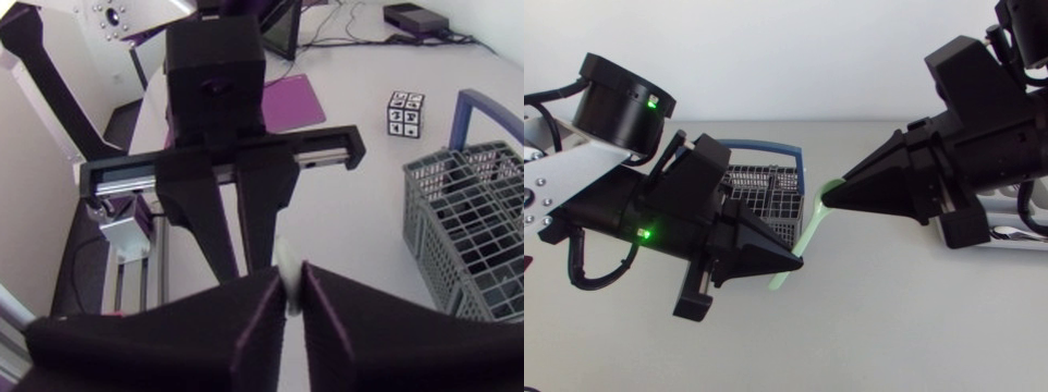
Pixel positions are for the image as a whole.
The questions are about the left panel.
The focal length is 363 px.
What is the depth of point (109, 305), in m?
0.422
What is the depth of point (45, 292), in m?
1.385
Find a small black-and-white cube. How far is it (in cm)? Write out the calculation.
Location: (407, 115)
Edge pixels: (402, 135), (407, 92)
Apparent span = √((407 − 402)² + (135 − 92)²) = 43 px
Real span ≈ 8.0 cm
Depth = focal length × real span ÷ apparent span = 363 × 8.0 ÷ 43 = 67.5 cm
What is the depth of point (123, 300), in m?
0.416
